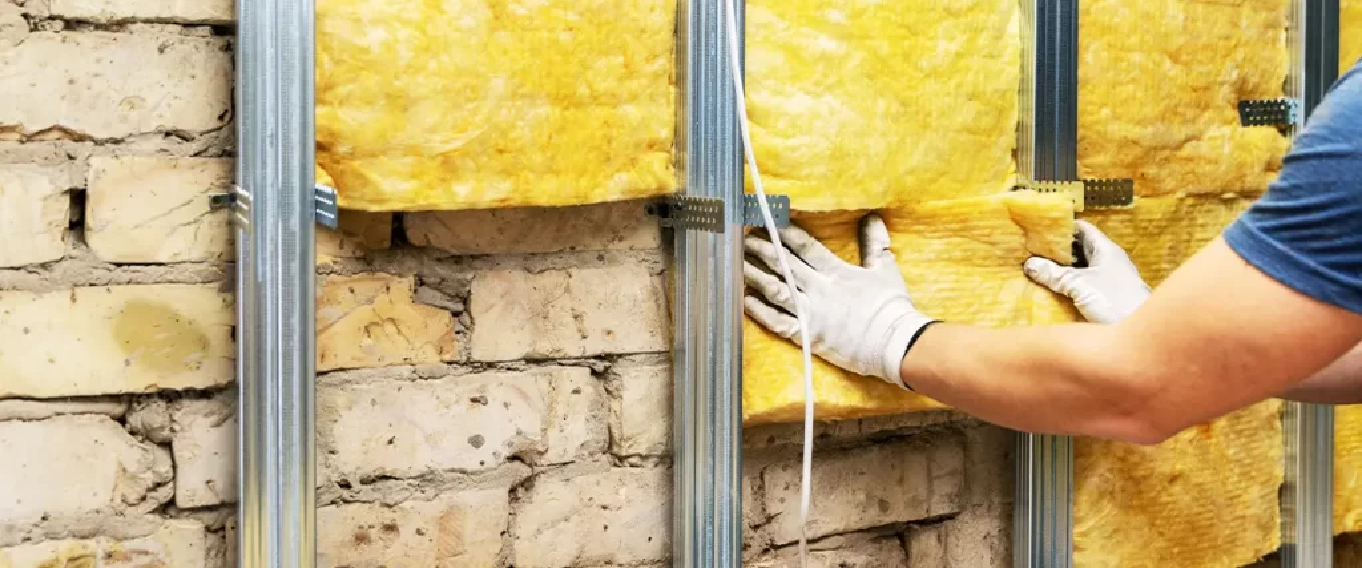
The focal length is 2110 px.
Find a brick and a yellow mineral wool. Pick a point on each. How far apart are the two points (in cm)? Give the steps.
Brick: pixel (459, 422), depth ≈ 203.6 cm
Yellow mineral wool: pixel (939, 285), depth ≈ 215.1 cm
Gap across the image ≈ 49.5 cm
Depth gap = 215.1 − 203.6 = 11.5 cm
Straight-line distance = √(gap across the image² + depth gap²) = √(49.5² + 11.5²) = 50.8 cm
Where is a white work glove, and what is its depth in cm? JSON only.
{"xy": [837, 299], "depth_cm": 204.6}
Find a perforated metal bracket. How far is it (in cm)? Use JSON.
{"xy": [714, 212], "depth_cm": 197.9}
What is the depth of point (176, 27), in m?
1.901
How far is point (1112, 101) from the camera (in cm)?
224.0
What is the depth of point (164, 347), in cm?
192.0
